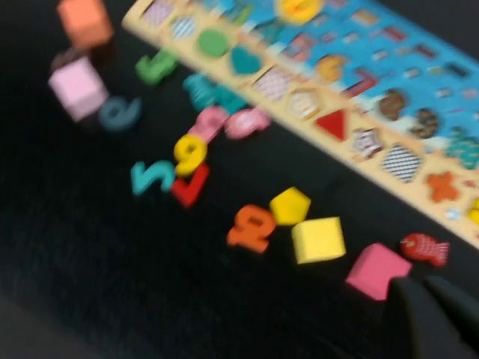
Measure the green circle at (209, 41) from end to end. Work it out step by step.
Actual span ≈ 3.8 cm
Edges: (199, 34), (226, 52)
Span in pixels = √((226 − 199)² + (52 − 34)²) = 32 px
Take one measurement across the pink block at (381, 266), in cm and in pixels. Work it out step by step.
Actual span ≈ 4.9 cm
Edges: (365, 293), (392, 251)
Span in pixels = √((392 − 365)² + (293 − 251)²) = 50 px
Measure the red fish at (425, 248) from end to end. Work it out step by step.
Actual span ≈ 4.9 cm
Edges: (401, 241), (447, 255)
Span in pixels = √((447 − 401)² + (255 − 241)²) = 48 px
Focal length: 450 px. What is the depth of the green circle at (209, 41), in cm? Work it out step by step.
Depth = focal length × actual span / span in pixels = 450 × 3.8 / 32 = 53.4 cm
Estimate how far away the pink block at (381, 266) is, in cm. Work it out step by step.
Depth = focal length × actual span / span in pixels = 450 × 4.9 / 50 = 44.1 cm
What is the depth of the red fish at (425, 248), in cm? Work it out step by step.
Depth = focal length × actual span / span in pixels = 450 × 4.9 / 48 = 45.9 cm
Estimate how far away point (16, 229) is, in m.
0.448
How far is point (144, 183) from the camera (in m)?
0.467
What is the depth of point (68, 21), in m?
0.497
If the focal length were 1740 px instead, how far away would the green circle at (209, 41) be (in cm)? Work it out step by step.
Depth = focal length × actual span / span in pixels = 1740 × 3.8 / 32 = 206.6 cm
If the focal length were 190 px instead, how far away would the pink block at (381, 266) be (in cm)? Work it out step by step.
Depth = focal length × actual span / span in pixels = 190 × 4.9 / 50 = 18.6 cm
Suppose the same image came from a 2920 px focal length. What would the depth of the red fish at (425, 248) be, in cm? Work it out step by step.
Depth = focal length × actual span / span in pixels = 2920 × 4.9 / 48 = 298.1 cm
